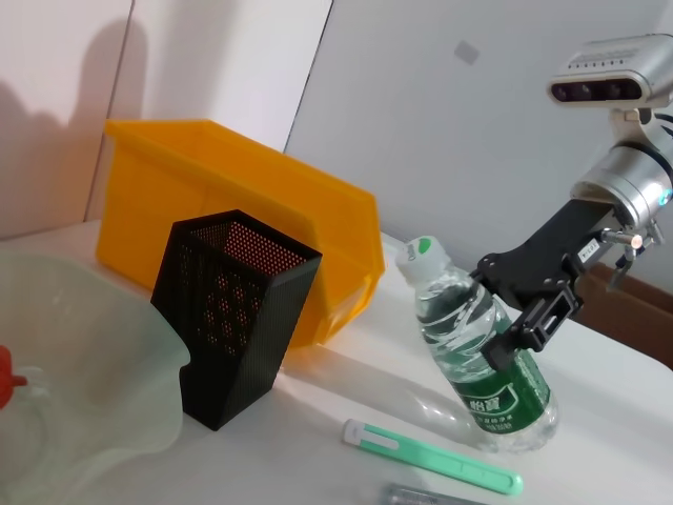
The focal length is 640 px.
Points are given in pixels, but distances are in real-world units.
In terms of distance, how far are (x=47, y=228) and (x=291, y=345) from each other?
0.819 ft

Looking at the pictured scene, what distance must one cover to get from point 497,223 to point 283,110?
0.335m

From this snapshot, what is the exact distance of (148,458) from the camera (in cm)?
34.9

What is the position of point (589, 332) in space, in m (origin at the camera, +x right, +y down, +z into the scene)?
(0.326, 0.097, 0.809)

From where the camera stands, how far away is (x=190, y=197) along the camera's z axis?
0.470m

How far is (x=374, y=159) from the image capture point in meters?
0.917

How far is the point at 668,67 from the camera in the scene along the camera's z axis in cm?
40.5

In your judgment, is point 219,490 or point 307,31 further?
point 307,31

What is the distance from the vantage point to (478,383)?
1.390 feet

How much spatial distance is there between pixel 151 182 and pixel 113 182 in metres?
0.038

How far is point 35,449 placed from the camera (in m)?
0.320

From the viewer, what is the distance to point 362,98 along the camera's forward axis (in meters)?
0.902

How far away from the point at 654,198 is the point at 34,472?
415 mm

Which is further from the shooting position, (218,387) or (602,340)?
(602,340)

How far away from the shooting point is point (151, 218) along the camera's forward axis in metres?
0.489

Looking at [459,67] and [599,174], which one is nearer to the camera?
[599,174]

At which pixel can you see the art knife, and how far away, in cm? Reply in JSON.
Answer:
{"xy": [432, 459], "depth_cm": 42.5}

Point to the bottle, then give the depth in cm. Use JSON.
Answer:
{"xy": [473, 351], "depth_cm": 41.6}

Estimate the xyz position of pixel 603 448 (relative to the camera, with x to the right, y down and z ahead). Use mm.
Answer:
(230, 162, 543)

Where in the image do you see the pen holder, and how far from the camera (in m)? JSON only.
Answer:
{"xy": [233, 306], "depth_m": 0.363}
